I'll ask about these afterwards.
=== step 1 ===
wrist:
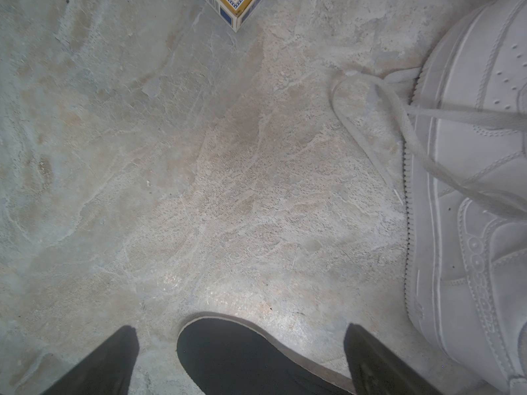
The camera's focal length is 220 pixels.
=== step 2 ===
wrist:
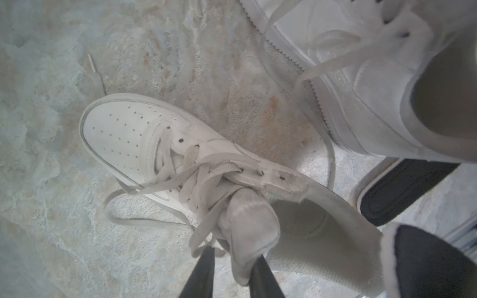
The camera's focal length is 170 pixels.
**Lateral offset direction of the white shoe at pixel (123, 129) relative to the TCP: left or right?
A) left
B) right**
A

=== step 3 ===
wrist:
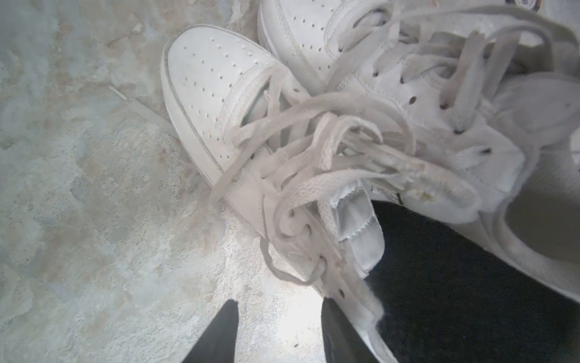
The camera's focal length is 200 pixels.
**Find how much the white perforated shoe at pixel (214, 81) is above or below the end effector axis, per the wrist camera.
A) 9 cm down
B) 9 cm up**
B

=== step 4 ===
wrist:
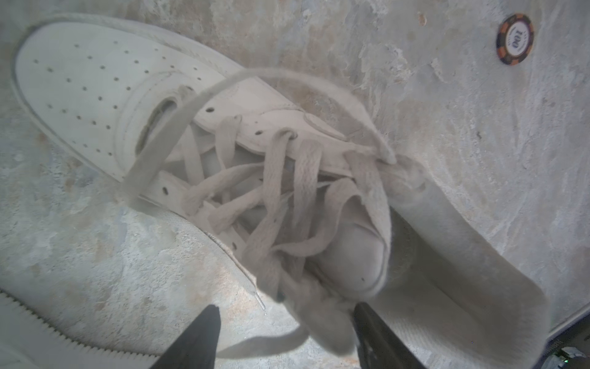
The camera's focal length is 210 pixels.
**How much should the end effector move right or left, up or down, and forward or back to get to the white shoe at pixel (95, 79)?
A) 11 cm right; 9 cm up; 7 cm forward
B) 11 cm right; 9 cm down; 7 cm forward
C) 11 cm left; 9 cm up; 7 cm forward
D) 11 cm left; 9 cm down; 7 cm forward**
C

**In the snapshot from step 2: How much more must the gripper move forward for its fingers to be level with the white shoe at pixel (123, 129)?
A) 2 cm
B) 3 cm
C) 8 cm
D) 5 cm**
C

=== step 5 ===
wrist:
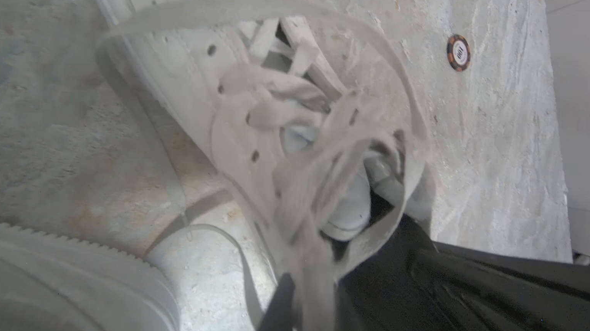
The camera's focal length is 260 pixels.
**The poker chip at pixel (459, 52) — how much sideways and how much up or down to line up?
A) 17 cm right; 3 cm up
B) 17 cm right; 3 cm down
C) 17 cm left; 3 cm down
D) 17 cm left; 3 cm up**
A

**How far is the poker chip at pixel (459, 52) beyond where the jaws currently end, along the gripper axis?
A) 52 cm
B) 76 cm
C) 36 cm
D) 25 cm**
D

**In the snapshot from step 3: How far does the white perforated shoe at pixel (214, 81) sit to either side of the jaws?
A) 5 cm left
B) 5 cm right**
A

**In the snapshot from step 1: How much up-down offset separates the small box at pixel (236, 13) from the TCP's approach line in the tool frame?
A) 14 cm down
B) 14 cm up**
B

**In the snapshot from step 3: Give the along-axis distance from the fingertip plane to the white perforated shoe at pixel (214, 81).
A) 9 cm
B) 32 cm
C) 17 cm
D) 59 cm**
A

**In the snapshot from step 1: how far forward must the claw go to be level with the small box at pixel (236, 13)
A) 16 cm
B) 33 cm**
A

